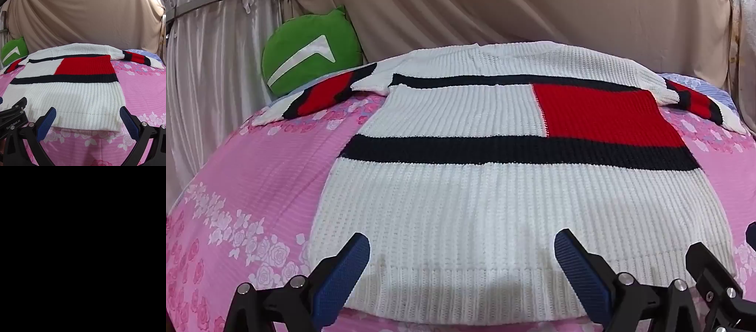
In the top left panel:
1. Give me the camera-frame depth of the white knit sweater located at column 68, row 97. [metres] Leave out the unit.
0.19
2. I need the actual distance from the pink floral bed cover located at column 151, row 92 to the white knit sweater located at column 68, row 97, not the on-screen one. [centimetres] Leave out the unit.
27
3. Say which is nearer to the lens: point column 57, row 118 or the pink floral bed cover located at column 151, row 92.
point column 57, row 118
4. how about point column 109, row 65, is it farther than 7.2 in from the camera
Yes
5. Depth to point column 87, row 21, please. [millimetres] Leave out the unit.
421
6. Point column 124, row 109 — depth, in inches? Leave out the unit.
4
